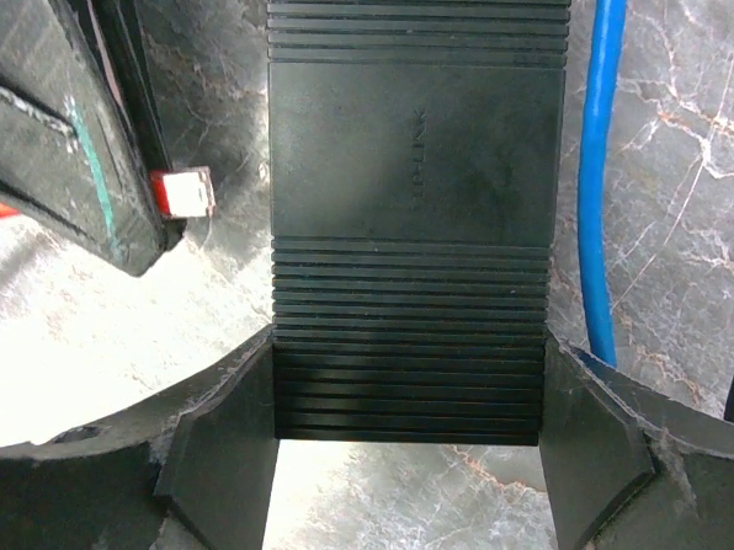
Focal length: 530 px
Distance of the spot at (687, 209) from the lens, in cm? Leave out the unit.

14.5

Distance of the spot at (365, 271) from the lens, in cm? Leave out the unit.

12.4

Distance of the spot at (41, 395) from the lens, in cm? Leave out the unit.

18.5

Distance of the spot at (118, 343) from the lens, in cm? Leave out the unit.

17.9

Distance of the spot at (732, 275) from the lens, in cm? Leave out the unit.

14.5

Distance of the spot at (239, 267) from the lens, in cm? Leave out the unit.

16.9

